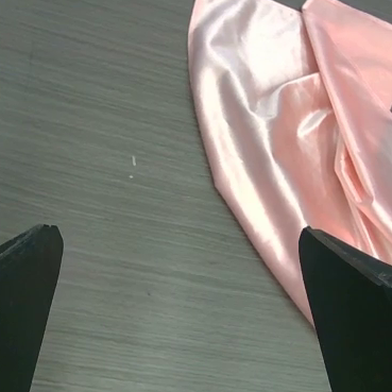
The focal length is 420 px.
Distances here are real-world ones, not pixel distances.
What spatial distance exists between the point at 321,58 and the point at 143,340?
0.387 m

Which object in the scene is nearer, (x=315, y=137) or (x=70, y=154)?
(x=70, y=154)

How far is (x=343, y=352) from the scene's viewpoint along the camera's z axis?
11.3 cm

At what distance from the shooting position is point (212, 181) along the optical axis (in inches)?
17.36

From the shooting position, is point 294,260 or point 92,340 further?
point 294,260

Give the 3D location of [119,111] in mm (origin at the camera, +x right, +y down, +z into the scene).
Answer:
(-81, -90, 437)

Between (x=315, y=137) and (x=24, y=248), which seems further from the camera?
(x=315, y=137)

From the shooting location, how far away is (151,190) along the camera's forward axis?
41.9 cm

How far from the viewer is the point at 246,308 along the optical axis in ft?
1.340

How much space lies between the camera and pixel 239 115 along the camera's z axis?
44.4cm

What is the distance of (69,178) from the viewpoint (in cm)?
40.0

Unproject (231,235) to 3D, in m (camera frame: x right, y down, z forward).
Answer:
(0.036, 0.040, 0.427)

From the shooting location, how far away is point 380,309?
0.092 m

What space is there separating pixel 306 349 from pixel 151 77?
0.327 metres

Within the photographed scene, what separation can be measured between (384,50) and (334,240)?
525mm

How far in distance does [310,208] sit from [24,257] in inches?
15.03

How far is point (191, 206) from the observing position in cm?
42.6
